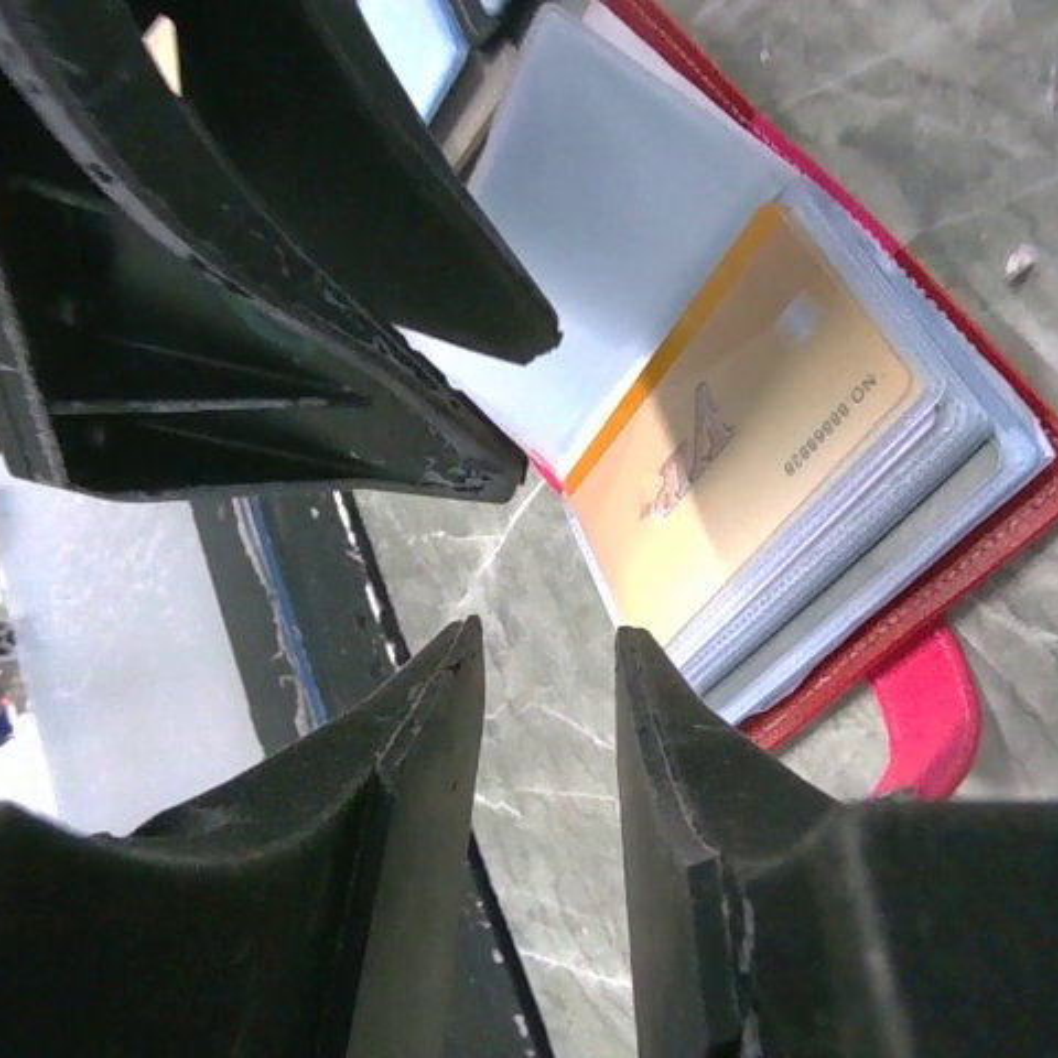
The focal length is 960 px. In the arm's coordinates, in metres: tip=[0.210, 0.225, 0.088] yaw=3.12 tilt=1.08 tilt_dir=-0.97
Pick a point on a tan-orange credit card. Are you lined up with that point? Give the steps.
Tan-orange credit card: pixel (774, 380)
Spot straight below the gripper: (769, 606)
Error right in the image ≈ -0.001 m
Error up in the image ≈ 0.044 m
Image right, in the arm's axes = (cos(yaw), sin(yaw)) = (cos(3.12), sin(3.12)) = (-1.000, 0.022)
Image up, in the arm's axes = (-sin(yaw), cos(yaw)) = (-0.022, -1.000)
Move = error right · image right + error up · image up = -0.001 · (-1.000, 0.022) + 0.044 · (-0.022, -1.000) = (0.000, -0.044) m
New position = tip + move = (0.210, 0.225) + (0.000, -0.044) = (0.210, 0.181) m
Length of the move = √(0.000² + (-0.044)²) = 0.044 m
Lined up (within 0.02 m)? 0.044 ≥ 0.02, so no
